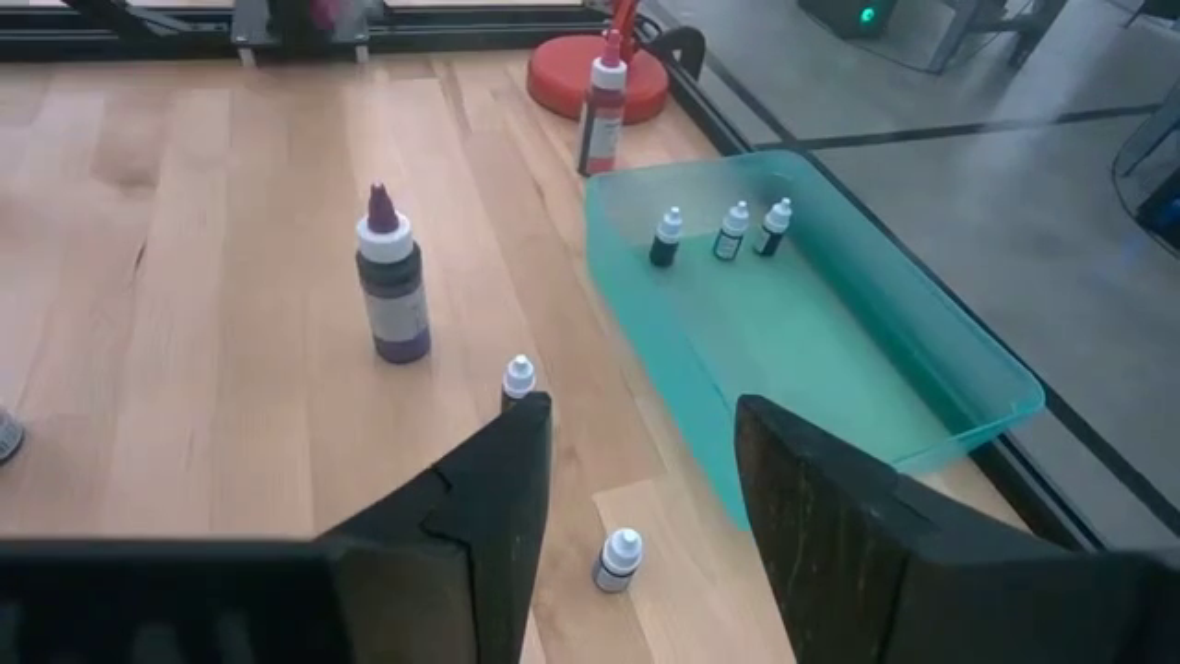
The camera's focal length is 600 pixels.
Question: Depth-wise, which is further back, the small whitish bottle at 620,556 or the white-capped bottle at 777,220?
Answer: I'd go with the white-capped bottle.

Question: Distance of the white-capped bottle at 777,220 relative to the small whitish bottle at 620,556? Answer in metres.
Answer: Just about 0.29 metres.

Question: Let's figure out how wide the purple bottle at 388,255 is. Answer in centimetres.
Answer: Maybe 3 centimetres.

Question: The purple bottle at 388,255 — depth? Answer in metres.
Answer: Approximately 0.31 metres.

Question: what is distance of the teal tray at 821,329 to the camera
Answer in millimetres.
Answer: The teal tray at 821,329 sits about 436 millimetres away.

